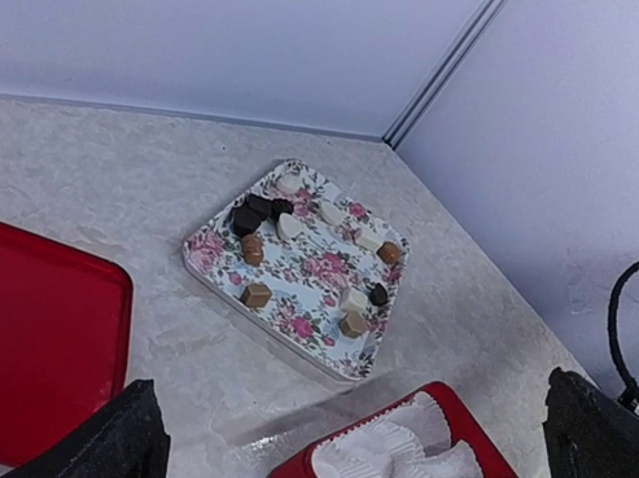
(1) What advance is still needed to bring the fingertips level with the floral tray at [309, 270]? (Unit: centimeters) Roughly is fine.
Solution: 34 cm
(2) How far ahead of the fingertips, along the gripper's axis, is the red lid at [31, 312]? (Unit: centimeters) Roughly is fine.
Solution: 14 cm
(3) How far is it from the fingertips to the chocolate at [257, 295]? (Unit: centimeters) Roughly is fine.
Solution: 32 cm
(4) The floral tray sits on which side of the fingers, left or right?
Solution: Left
(5) how far sideways is the red lid at [31, 312] from the tool tip
(Unit: centimeters) Roughly is fine.
Solution: 23 cm left
